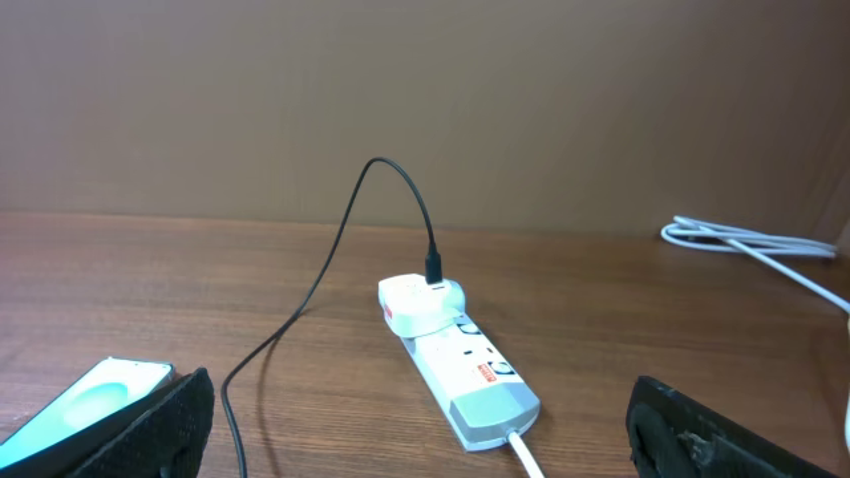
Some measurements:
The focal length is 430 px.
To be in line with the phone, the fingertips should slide 240 mm left.
